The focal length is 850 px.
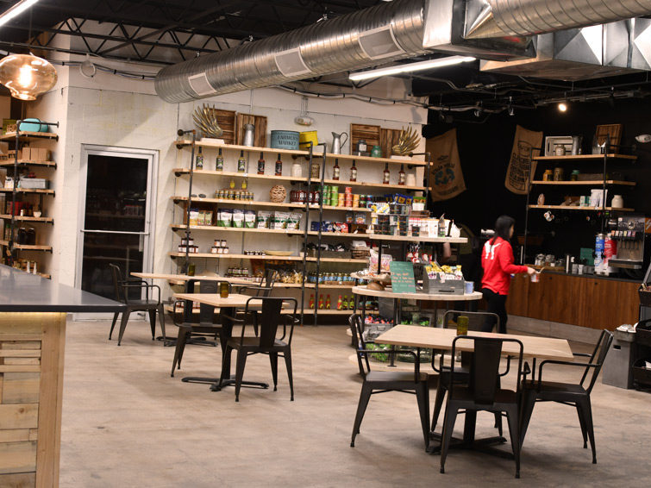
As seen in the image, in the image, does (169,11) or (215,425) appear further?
(169,11)

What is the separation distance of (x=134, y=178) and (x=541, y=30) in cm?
707

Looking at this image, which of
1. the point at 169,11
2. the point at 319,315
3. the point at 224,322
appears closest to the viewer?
the point at 224,322

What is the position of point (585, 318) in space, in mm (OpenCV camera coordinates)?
(3565, 1025, 11776)

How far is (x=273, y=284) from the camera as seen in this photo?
39.4ft

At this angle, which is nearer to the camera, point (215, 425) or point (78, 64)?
point (215, 425)

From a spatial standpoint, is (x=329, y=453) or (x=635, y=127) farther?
(x=635, y=127)

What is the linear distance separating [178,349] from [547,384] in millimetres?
3570

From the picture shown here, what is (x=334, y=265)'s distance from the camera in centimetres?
1279

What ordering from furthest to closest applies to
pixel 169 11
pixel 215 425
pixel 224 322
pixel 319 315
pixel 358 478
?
pixel 319 315 → pixel 169 11 → pixel 224 322 → pixel 215 425 → pixel 358 478

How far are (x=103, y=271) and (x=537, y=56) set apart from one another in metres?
7.01

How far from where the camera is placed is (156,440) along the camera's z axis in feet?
18.3

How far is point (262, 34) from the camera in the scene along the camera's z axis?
11.3 meters

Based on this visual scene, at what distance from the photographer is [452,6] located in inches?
236

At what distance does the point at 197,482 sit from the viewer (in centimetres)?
472

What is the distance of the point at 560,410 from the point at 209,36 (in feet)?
23.9

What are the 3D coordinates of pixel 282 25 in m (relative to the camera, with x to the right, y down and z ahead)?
(-0.52, -2.66, 10.33)

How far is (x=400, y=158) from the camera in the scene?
12917 millimetres

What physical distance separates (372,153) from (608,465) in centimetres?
773

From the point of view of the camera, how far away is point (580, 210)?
1354cm

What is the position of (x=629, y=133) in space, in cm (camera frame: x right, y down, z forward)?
(463, -169, 1306)

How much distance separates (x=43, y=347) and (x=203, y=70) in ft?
22.6

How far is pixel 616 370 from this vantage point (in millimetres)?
8657
